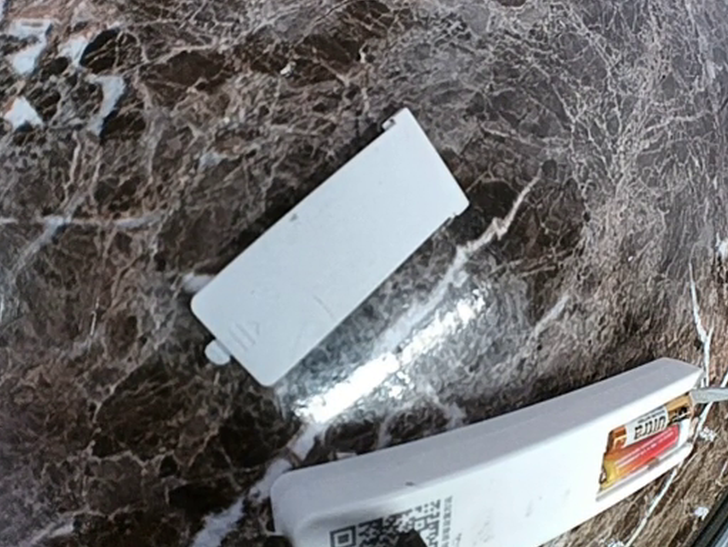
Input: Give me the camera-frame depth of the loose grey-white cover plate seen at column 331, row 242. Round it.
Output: 0.10 meters or so.
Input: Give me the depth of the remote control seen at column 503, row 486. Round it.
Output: 0.10 meters or so.
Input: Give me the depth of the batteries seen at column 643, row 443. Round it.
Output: 0.13 meters or so.
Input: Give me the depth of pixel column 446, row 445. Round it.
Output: 0.11 meters or so.
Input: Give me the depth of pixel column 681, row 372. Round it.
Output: 0.14 meters or so.
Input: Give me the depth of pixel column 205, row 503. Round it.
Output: 0.09 meters or so.
